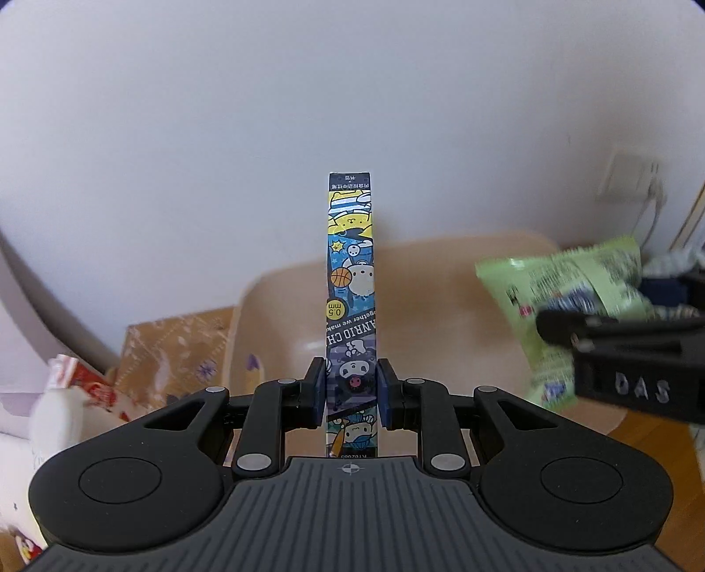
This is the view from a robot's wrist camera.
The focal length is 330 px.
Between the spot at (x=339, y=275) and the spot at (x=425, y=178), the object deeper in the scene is the spot at (x=425, y=178).
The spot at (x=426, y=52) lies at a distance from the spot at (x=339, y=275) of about 23.0 cm.
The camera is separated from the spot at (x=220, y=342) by 37.4 cm.
